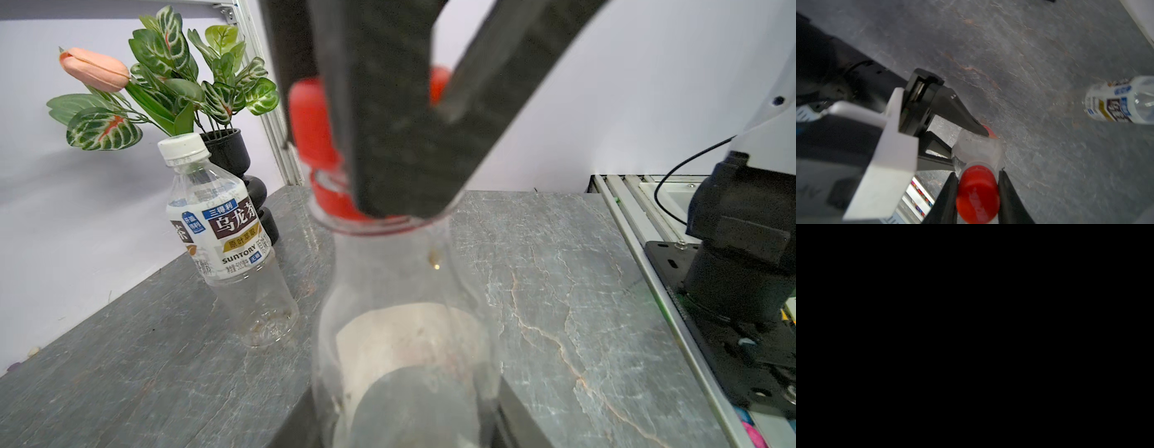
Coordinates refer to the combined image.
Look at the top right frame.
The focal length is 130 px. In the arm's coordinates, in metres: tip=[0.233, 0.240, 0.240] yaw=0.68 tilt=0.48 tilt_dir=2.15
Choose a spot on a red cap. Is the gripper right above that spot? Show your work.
Red cap: at (976, 193)
Where the gripper would land: (971, 131)
Error right in the image ≈ 0.000 m
Error up in the image ≈ 0.004 m
Image right, in the arm's axes = (cos(yaw), sin(yaw)) = (cos(0.68), sin(0.68)) = (0.778, 0.629)
Image up, in the arm's axes = (-sin(yaw), cos(yaw)) = (-0.629, 0.778)
Move = error right × image right + error up × image up = 0.000 × (0.778, 0.629) + 0.004 × (-0.629, 0.778) = (-0.003, 0.003) m
Target = tip + move = (0.233, 0.240) + (-0.003, 0.003) = (0.230, 0.243) m
Distance to move = √((-0.003)² + 0.003²) = 0.004 m
Lined up (within 0.02 m)? 0.004 < 0.02, so yes
